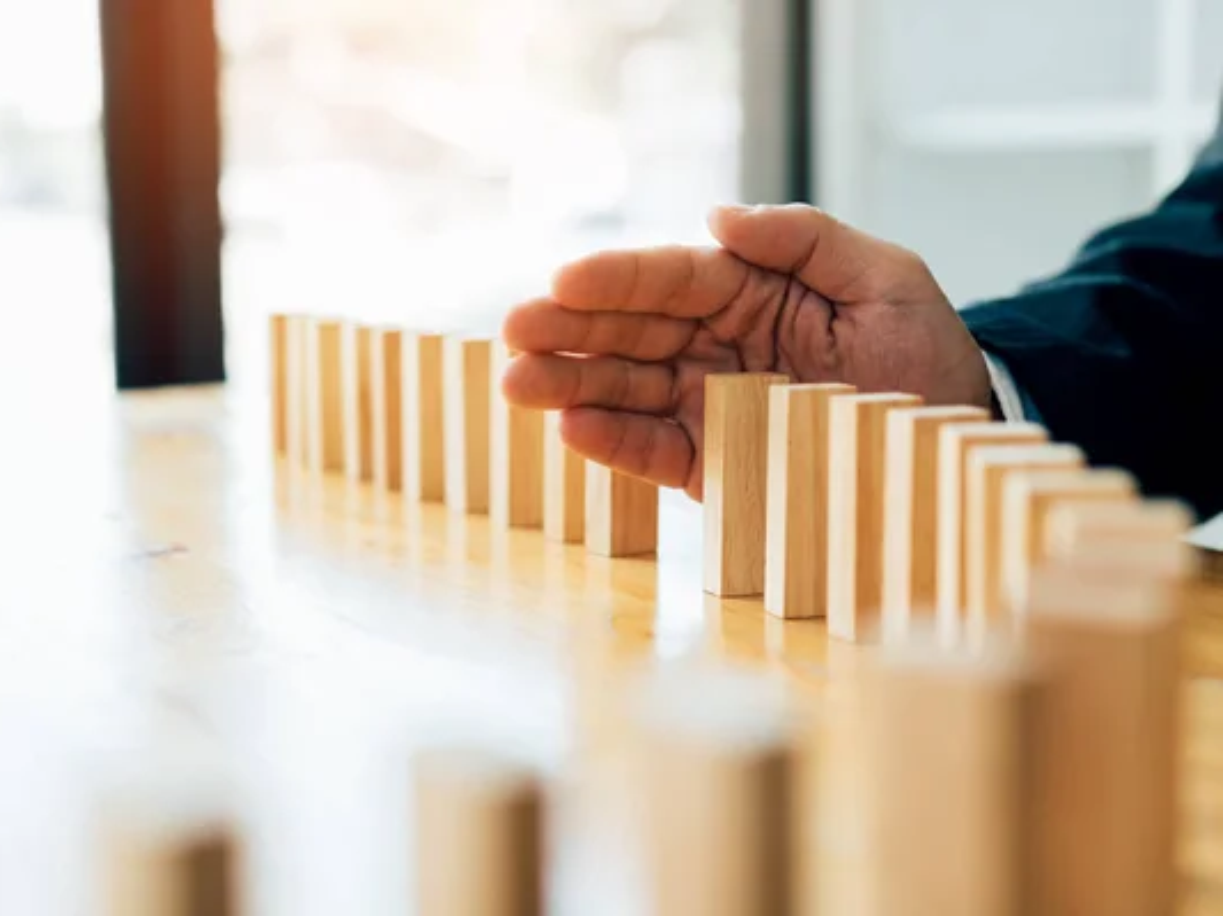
How much distance separates the camera from the standing wooden block at pixel x=857, y=513? Reply in plain English.
The camera sees the standing wooden block at pixel x=857, y=513 at a depth of 81.8 centimeters.
What's the depth to the spot at x=661, y=763? Reply in plain English.
In camera coordinates, the spot at x=661, y=763 has a depth of 56.1 centimeters.
Please tell me the depth of the spot at x=668, y=285 as seen from the camera. Reply in plain English.
Looking through the camera, the spot at x=668, y=285 is about 94.9 centimeters away.
